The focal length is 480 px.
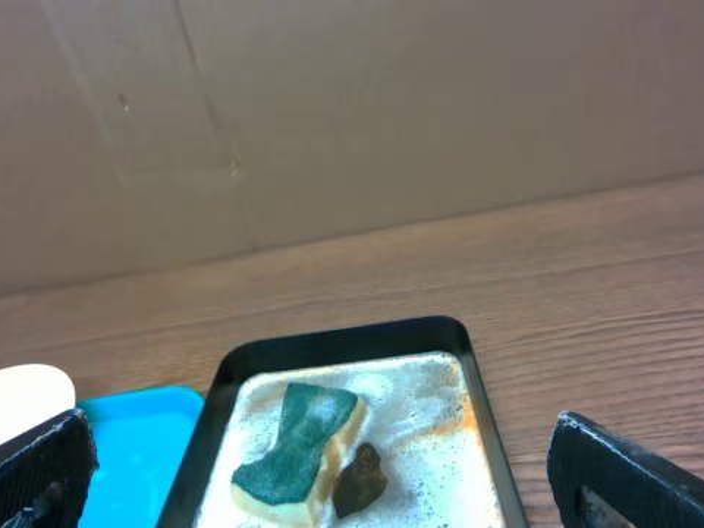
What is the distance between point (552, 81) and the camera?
21.23 inches

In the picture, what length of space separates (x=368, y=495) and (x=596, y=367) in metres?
0.187

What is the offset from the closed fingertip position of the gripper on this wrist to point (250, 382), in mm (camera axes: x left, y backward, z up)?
(72, -270, -57)

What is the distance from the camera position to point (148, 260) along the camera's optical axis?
663 mm

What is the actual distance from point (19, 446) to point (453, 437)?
0.267 metres

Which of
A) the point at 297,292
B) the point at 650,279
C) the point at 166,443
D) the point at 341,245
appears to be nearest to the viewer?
the point at 166,443

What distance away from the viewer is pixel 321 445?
0.949ft

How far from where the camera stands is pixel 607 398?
12.56 inches

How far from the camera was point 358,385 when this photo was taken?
1.153 ft

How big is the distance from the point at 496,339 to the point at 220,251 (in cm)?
40.5

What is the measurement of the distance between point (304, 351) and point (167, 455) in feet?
0.412

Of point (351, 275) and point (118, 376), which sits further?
point (351, 275)

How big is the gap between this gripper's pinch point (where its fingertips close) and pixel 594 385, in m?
0.295

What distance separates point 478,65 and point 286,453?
45.2cm

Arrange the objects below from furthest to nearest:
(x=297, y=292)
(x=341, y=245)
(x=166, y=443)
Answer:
(x=341, y=245)
(x=297, y=292)
(x=166, y=443)

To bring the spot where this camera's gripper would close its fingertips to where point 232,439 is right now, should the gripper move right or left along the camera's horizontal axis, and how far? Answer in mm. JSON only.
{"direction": "left", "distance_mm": 75}

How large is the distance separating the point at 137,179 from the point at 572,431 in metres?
0.622

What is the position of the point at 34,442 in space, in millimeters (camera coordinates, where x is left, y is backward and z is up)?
(52, -74, -29)

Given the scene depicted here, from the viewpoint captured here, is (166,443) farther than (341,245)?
No

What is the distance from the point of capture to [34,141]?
1.902 feet

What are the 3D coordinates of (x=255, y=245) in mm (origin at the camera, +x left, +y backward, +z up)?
(133, -648, 25)

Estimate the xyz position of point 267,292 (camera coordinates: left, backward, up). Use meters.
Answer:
(0.098, -0.543, -0.033)

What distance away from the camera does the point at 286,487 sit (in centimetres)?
26.2

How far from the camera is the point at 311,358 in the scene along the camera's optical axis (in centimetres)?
37.6

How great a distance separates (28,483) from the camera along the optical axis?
7.2cm

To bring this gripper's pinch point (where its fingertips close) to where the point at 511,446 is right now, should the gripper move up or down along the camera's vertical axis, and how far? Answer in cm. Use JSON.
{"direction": "down", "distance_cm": 7.8}

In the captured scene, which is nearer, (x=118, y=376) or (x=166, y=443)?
(x=166, y=443)
